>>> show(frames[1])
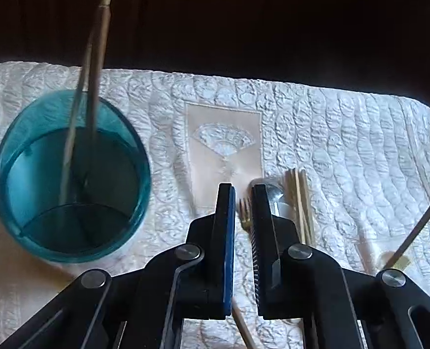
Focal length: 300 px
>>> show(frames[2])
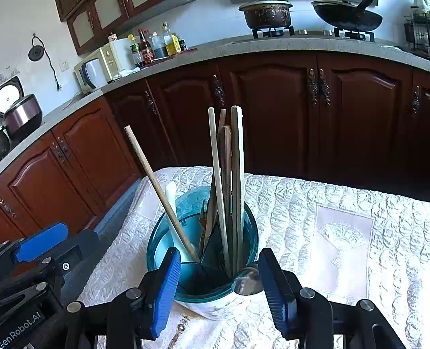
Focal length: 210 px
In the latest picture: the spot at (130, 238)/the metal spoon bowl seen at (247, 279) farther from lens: spot at (130, 238)
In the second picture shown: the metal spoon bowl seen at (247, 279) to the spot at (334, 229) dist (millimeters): 206
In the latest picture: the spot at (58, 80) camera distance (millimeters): 1201
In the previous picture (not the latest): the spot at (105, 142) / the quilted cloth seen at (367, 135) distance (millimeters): 393
